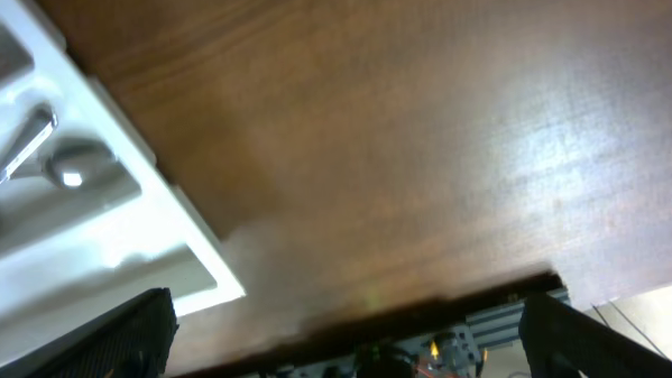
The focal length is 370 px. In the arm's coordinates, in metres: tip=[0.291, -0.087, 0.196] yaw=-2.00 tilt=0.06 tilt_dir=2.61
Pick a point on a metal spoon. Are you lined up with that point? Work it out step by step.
Metal spoon: pixel (39, 126)
Going straight down, the gripper lands at: (348, 92)
Error right in the picture ≈ -0.251 m
Error up in the picture ≈ -0.028 m
Picture right, in the arm's axes = (cos(yaw), sin(yaw)) = (cos(-2.00), sin(-2.00)) = (-0.416, -0.909)
Picture up, in the arm's axes = (-sin(yaw), cos(yaw)) = (0.909, -0.416)
Move = error right × picture right + error up × picture up = -0.251 × (-0.416, -0.909) + (-0.028) × (0.909, -0.416) = (0.079, 0.240) m
Goal = tip + move = (0.291, -0.087) + (0.079, 0.240) = (0.370, 0.153) m
Length of the move = √(0.079² + 0.240²) = 0.253 m
Lined up (within 0.02 m)? 0.253 ≥ 0.02, so no
